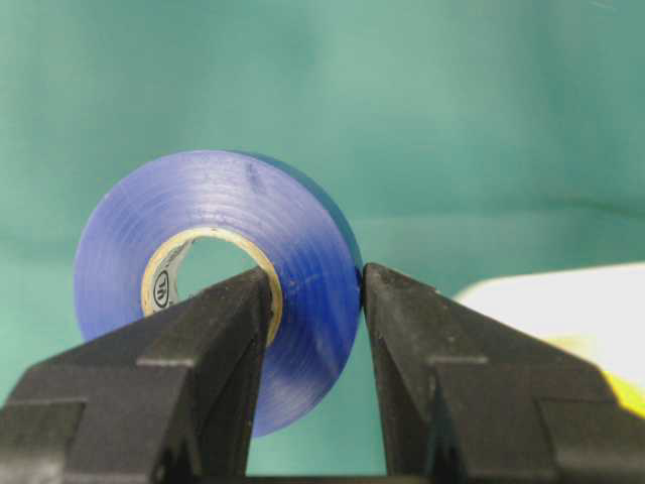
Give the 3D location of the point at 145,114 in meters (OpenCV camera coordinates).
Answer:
(-0.068, -0.054, 0.256)

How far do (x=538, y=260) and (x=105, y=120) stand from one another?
0.186 meters

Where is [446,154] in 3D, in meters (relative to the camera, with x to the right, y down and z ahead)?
(0.055, -0.042, 0.280)

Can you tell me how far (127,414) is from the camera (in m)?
0.073

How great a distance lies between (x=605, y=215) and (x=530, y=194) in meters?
0.036

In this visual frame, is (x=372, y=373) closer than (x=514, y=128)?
Yes

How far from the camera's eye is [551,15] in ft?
0.996

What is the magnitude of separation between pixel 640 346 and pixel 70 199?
9.47 inches

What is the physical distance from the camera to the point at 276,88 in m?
0.270

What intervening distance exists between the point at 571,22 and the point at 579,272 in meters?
0.119

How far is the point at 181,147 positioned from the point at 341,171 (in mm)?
65

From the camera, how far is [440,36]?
0.290 m

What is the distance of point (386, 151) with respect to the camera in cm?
27.5

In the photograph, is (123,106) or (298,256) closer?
(298,256)

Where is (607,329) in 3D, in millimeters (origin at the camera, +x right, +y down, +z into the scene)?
(123, 33, 277)

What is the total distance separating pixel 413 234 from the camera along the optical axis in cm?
27.0

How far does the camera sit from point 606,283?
281 millimetres

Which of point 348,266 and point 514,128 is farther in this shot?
point 514,128

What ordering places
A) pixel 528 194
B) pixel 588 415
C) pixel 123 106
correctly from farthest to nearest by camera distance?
pixel 528 194 → pixel 123 106 → pixel 588 415

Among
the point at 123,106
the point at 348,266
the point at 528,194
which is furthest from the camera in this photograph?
the point at 528,194

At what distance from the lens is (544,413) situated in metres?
0.074

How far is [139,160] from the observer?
0.830ft

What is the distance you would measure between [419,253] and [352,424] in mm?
74
